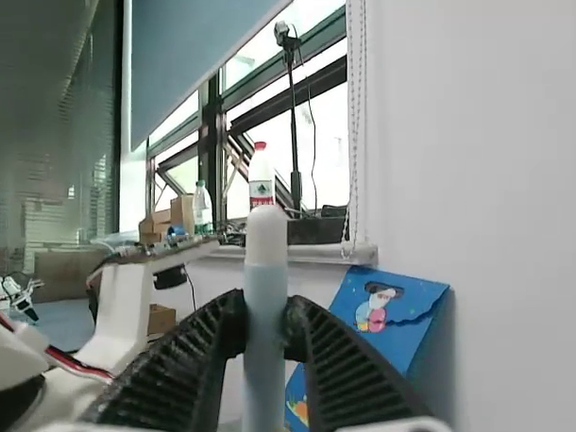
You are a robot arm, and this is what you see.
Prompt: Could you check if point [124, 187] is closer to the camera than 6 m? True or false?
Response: True.

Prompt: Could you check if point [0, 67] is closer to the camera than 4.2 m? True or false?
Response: True.

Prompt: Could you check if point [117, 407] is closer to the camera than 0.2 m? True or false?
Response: True.

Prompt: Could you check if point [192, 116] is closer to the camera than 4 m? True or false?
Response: True.

